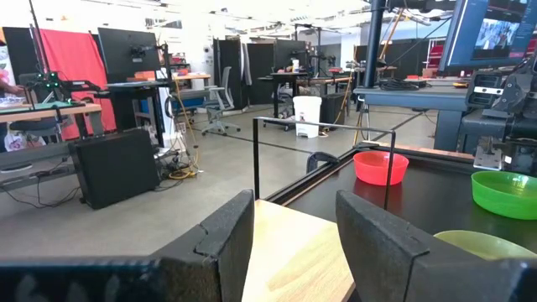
> how far to the yellow bowl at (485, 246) from the fingertips
[centimeters]
35.5 cm
